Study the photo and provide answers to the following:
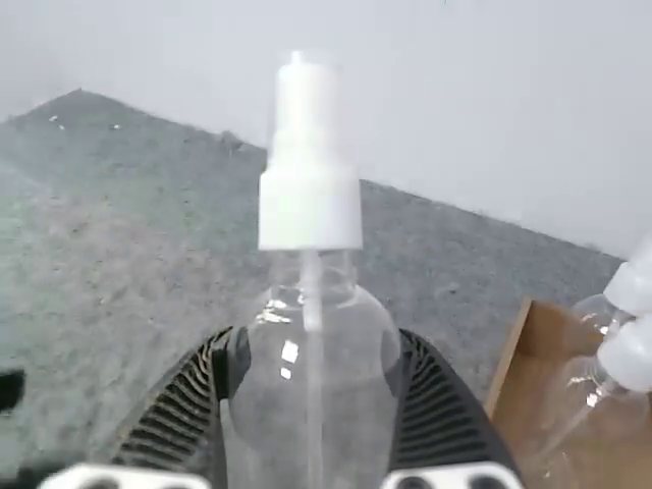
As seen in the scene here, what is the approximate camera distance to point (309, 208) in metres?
0.105

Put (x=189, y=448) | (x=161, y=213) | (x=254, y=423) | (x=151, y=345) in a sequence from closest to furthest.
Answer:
(x=189, y=448) → (x=254, y=423) → (x=151, y=345) → (x=161, y=213)

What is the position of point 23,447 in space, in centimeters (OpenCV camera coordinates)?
(-19.6, 12.8, 28.7)

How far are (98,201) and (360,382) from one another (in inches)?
17.80

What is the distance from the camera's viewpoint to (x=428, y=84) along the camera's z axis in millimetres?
482

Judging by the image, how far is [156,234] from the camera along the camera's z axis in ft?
1.416

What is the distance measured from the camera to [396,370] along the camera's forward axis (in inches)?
4.41

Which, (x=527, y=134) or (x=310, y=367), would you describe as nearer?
(x=310, y=367)

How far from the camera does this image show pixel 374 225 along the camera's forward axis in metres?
0.498

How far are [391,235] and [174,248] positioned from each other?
0.216 metres

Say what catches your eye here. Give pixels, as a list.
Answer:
- clear plastic bottle (311, 347)

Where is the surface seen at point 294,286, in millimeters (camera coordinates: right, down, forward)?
(-9, 10, 106)

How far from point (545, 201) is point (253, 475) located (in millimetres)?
477

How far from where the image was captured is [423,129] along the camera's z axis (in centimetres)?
51.4

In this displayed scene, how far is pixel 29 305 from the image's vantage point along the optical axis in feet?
1.212

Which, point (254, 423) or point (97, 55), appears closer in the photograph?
point (254, 423)

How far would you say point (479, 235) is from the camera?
48.8cm

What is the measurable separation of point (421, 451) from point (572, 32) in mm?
430
